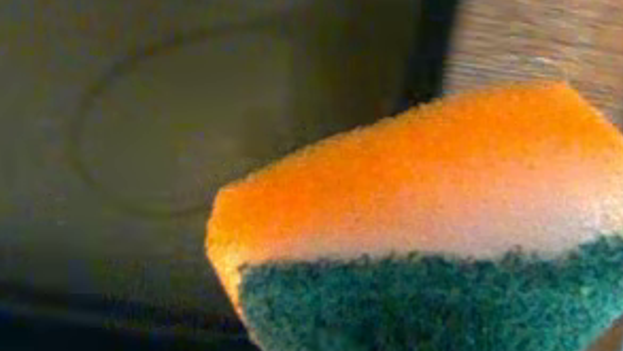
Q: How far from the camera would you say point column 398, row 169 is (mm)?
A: 71 mm.
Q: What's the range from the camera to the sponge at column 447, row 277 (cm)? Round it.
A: 6 cm.
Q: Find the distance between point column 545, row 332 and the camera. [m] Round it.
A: 0.06 m.
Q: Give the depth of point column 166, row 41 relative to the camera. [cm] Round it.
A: 20 cm.
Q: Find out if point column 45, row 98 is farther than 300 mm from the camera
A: Nope.
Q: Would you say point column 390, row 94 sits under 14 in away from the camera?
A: Yep.
